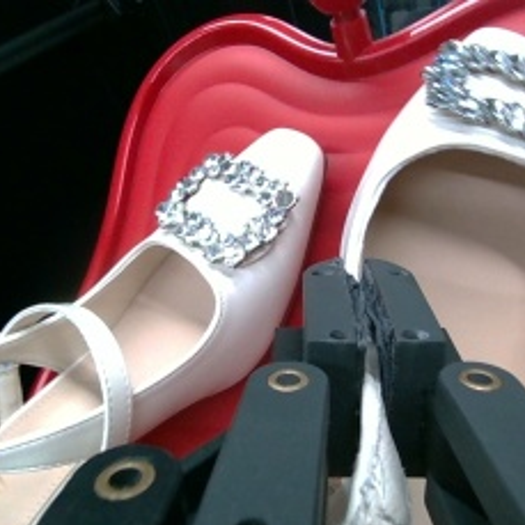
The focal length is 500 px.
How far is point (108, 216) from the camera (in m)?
0.279
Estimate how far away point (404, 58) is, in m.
0.215
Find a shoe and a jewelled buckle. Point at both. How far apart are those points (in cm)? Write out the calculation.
Shoe: pixel (163, 335), depth: about 22.1 cm
Jewelled buckle: pixel (228, 230), depth: about 18.5 cm
Gap in the image plane: about 5.6 cm
Depth gap = 22.1 - 18.5 = 3.6 cm
Straight-line distance = sqrt(gap in the image plane^2 + depth gap^2) = sqrt(5.6^2 + 3.6^2) = 6.7 cm
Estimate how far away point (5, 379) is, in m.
0.200
